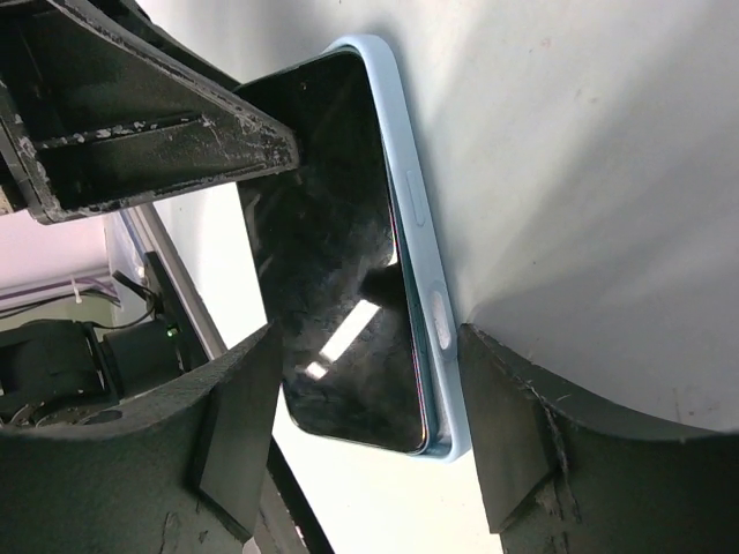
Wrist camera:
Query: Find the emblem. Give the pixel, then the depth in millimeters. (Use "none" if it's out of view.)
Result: none
Query: Point to the phone. (Use "none" if it's out of view.)
Result: (329, 266)
Query: Let me know the depth of the spot at pixel (95, 253).
Result: About 692 millimeters from the camera.
